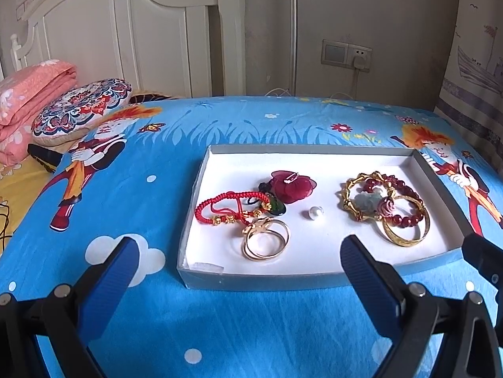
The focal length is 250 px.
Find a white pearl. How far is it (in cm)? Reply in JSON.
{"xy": [316, 213], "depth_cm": 23.5}
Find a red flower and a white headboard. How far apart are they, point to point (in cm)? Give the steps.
Red flower: at (290, 187), depth ≈ 24.7 cm
White headboard: at (109, 17), depth ≈ 74.6 cm
Difference across the image ≈ 86.0 cm
Depth difference = 74.6 − 24.7 = 49.9 cm
Total distance = √(difference across the image² + depth difference²) = √(86.0² + 49.9²) = 99.4 cm
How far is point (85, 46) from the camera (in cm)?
83.9
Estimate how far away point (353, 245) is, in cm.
9.6
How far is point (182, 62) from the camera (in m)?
0.81
